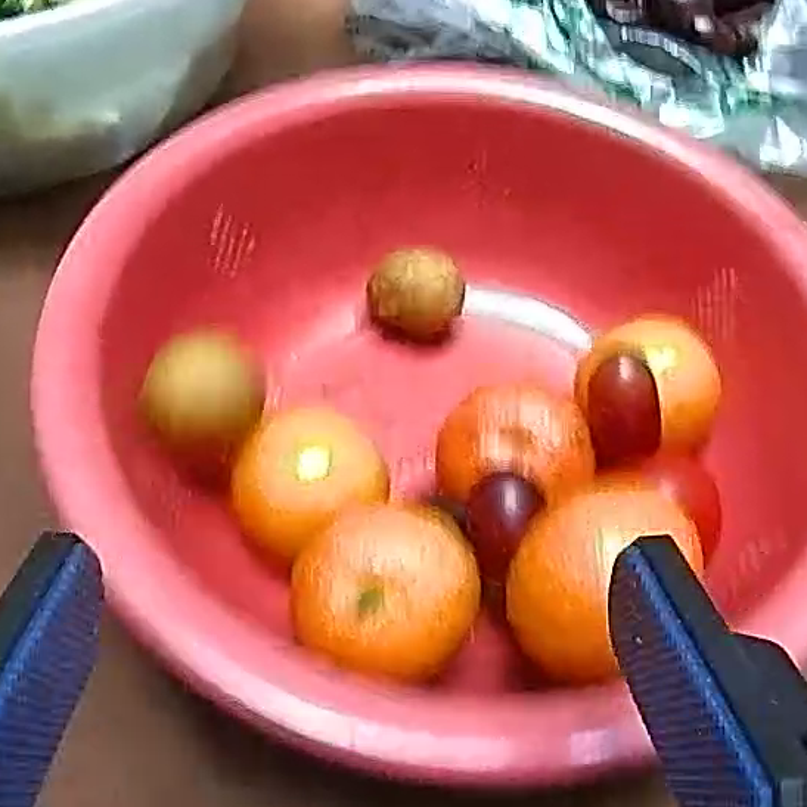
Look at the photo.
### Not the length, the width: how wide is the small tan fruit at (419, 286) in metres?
about 0.028 m

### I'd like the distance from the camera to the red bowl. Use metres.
about 0.276 m

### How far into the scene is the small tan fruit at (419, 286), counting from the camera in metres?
about 0.265 m

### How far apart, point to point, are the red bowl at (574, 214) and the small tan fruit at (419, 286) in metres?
about 0.055 m

